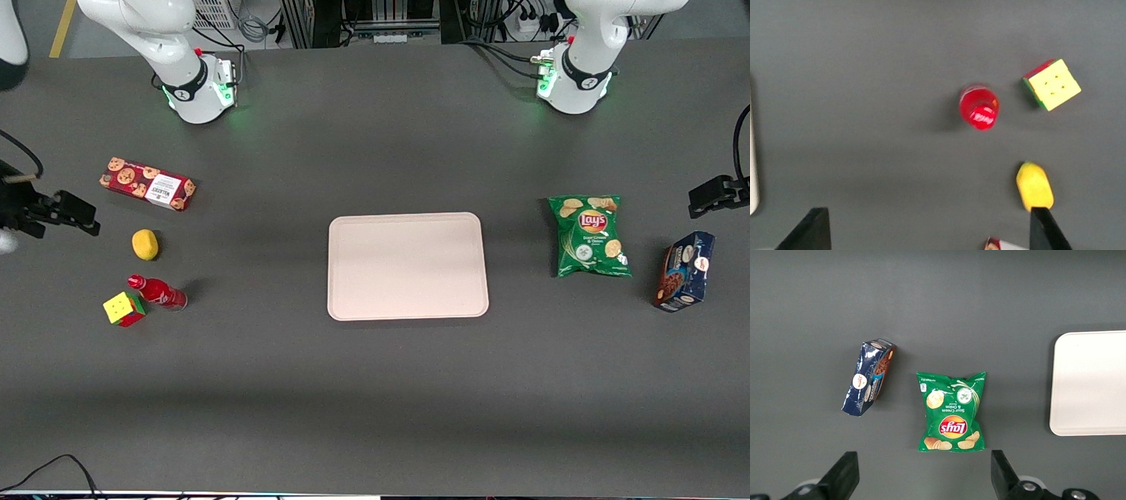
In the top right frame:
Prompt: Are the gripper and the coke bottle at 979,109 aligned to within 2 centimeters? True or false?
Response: False.

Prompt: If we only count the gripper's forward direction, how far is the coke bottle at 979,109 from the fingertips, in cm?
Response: Approximately 22.6 centimeters.

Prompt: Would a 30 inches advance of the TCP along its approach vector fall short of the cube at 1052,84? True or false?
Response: False.

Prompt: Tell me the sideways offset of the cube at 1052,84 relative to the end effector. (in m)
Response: Right by 0.160 meters.

